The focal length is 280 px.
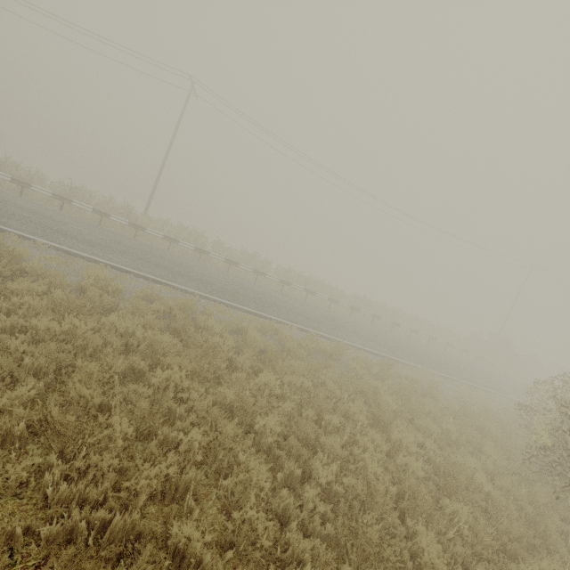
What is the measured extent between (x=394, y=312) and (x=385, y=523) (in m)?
26.7

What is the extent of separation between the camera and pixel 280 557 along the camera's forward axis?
3201 millimetres

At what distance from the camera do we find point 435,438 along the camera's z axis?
7.75 meters

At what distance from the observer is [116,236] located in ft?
49.4

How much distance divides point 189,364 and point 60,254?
7.70 m

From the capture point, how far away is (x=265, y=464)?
473 centimetres

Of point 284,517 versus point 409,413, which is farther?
point 409,413

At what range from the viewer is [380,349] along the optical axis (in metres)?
15.0

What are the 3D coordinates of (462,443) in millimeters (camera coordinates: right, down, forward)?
(4970, 4422, 7973)

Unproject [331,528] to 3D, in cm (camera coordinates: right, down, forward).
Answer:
(64, 335, 391)

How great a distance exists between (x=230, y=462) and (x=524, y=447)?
1090 cm

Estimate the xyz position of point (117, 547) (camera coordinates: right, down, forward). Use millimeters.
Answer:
(-1583, 2473, 2688)

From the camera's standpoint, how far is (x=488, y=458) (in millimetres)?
7199

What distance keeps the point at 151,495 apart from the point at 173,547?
2.86ft

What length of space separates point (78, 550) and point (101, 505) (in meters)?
0.47

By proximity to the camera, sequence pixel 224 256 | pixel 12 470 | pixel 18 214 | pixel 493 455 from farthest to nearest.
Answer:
pixel 224 256
pixel 18 214
pixel 493 455
pixel 12 470

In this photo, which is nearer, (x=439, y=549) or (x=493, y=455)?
(x=439, y=549)

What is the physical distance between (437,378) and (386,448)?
35.6 ft

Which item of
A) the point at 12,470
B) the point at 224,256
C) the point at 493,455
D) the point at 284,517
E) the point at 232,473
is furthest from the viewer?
the point at 224,256

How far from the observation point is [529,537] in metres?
4.76

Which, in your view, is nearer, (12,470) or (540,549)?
(12,470)
